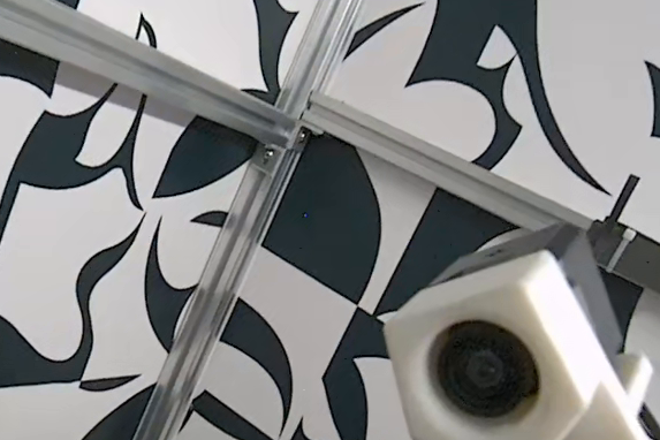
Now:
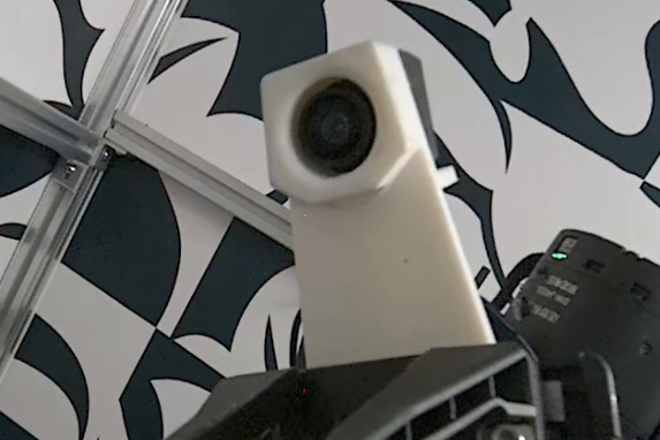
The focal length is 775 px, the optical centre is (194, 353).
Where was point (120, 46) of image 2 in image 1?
[314, 27]
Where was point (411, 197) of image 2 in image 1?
moved
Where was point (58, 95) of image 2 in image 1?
[255, 82]
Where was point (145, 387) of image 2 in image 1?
[347, 365]
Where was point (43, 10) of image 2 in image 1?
[239, 1]
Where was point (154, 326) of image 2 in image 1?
[356, 304]
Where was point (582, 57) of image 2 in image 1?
out of view
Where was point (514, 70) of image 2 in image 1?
out of view
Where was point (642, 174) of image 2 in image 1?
out of view
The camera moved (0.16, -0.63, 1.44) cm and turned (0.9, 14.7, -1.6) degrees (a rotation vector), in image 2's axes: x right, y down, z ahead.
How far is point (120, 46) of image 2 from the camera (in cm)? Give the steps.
In image 1: (314, 27)
Lens distortion: small, but non-square pixels can throw off triangulation
Depth by eye: about 77.9 cm
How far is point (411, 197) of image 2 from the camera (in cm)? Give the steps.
In image 1: it moved, so can't triangulate
Depth by eye: about 18.6 cm
